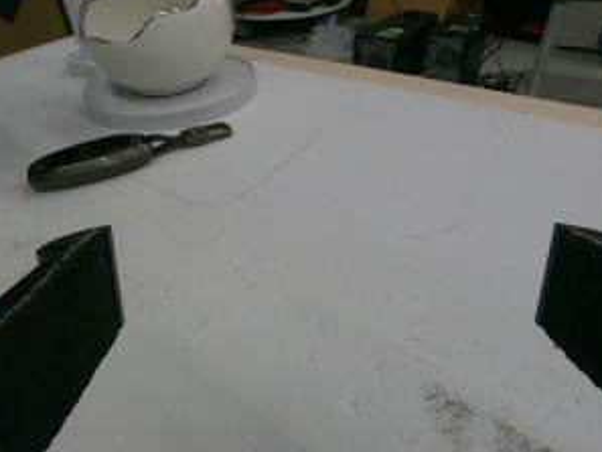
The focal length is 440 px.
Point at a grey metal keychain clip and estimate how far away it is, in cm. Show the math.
Position in the image: (98, 159)
Edge pixels: (28, 177), (230, 126)
Span in the image = √((230 − 28)² + (177 − 126)²) = 208 px
True span ≈ 15.3 cm
Distance = focal length × true span ÷ span in the image = 440 × 15.3 ÷ 208 = 32.4 cm
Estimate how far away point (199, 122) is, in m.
0.384
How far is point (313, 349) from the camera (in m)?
0.195
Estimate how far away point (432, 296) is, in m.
0.214
